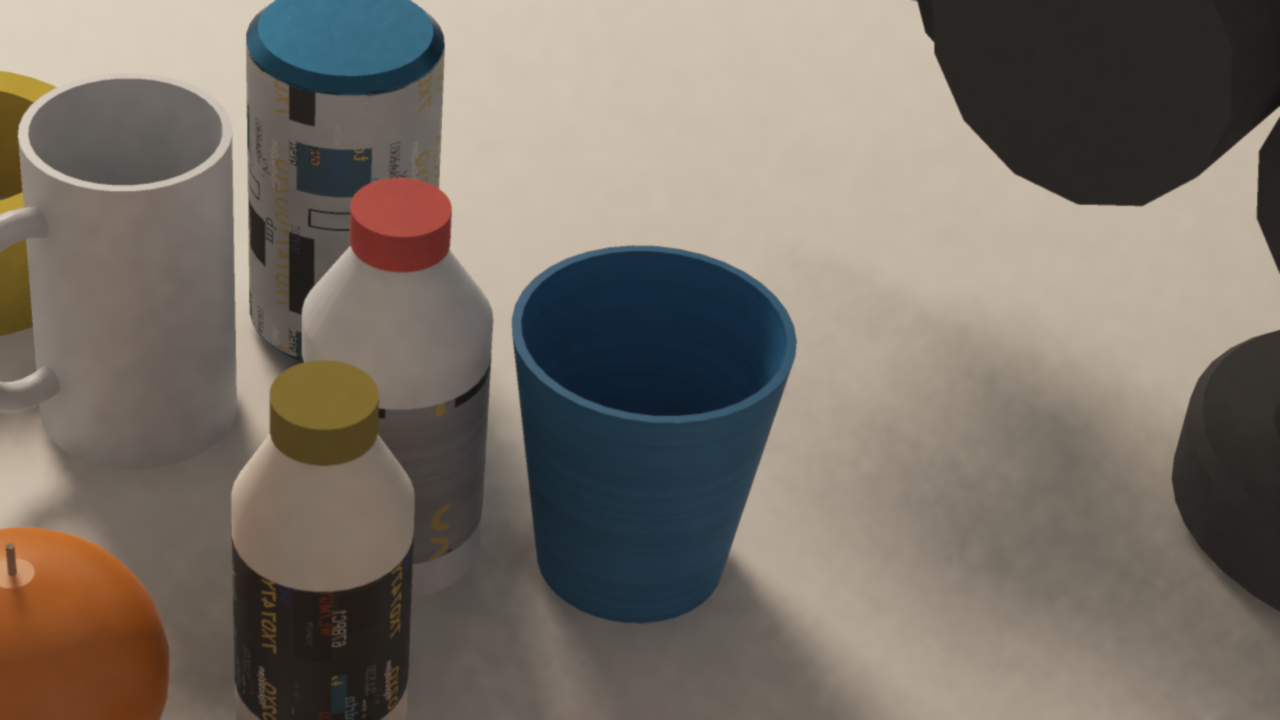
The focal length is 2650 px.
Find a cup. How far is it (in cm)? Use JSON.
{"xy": [641, 477], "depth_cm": 79.4}
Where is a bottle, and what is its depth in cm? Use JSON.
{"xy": [415, 360], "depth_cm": 78.8}
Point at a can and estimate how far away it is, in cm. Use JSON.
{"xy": [330, 136], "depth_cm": 86.8}
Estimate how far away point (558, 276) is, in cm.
83.2
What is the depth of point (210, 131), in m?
0.86
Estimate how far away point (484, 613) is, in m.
0.84
